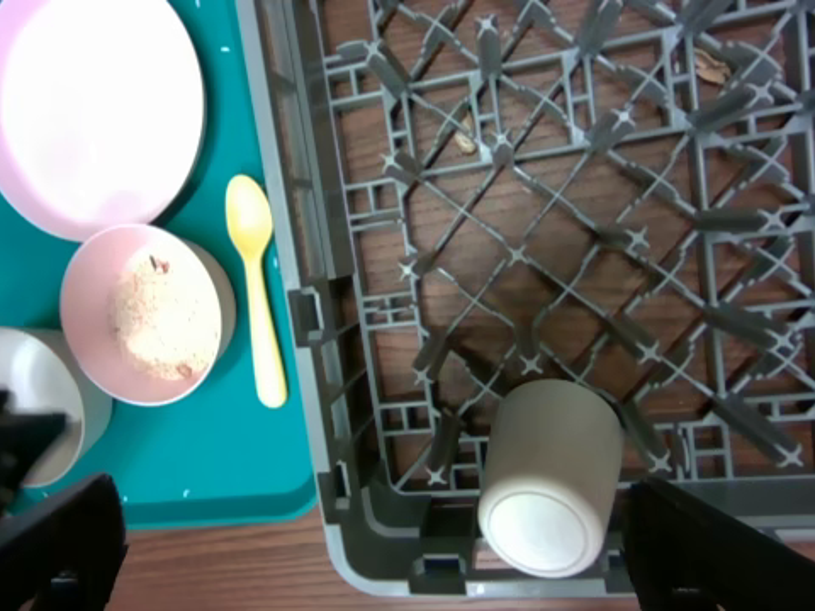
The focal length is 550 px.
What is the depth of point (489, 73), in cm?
31.4
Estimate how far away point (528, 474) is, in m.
0.25
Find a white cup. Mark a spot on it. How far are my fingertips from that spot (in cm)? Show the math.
Where the fingertips would meet: at (370, 505), depth ≈ 9.5 cm
White cup: at (550, 476), depth ≈ 24.9 cm
Ahead = object depth - fingertip depth = 24.9 - 9.5 = 15.4 cm
Right of the fingertips ≈ 8.1 cm
Down from the fingertips ≈ 4.3 cm
Straight-line distance = √(ahead² + right² + down²) = √(15.4² + 8.1² + 4.3²) = 17.9 cm
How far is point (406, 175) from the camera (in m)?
0.29
